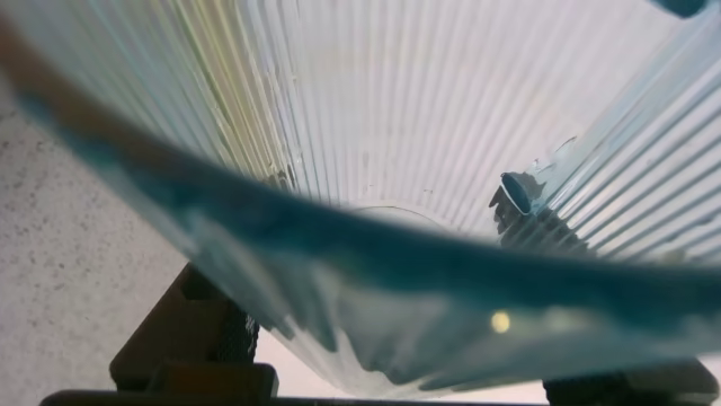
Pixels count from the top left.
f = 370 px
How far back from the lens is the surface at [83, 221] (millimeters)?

215 millimeters

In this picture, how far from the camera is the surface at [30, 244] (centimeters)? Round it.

18 centimeters

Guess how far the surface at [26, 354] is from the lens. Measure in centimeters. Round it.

21 centimeters

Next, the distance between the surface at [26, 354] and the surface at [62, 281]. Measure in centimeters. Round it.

5 centimeters

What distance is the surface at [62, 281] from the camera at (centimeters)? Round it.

22 centimeters

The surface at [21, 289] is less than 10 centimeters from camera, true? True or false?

false

